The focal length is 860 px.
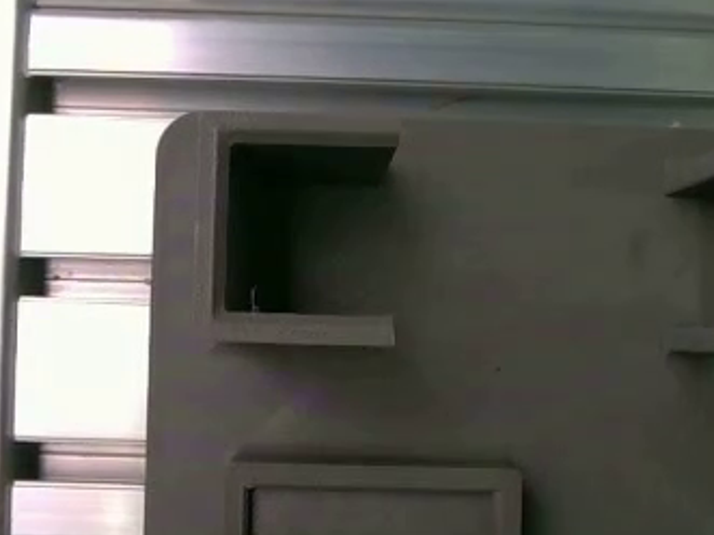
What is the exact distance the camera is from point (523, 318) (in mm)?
180

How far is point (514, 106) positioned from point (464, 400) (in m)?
0.066

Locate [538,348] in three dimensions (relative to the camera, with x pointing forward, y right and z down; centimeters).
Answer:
(17.9, 3.8, 1.7)

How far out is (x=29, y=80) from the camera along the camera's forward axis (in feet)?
0.616

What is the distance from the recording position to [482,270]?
18.0 centimetres

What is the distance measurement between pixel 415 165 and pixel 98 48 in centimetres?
7.4

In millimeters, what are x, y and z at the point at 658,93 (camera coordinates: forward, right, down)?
(192, 67, -38)

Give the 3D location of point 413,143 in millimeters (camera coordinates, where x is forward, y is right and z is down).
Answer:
(181, 12, -26)

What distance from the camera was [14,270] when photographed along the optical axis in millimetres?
183

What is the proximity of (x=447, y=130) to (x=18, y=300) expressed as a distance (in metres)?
0.099

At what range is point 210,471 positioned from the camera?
0.174 meters

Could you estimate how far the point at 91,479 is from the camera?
0.598ft

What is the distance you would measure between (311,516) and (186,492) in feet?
0.090

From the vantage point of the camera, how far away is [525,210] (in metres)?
0.181

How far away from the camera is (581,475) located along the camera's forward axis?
178 millimetres

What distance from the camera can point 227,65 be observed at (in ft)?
0.617

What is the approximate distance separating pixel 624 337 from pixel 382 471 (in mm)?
59

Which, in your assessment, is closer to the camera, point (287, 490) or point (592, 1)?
point (287, 490)
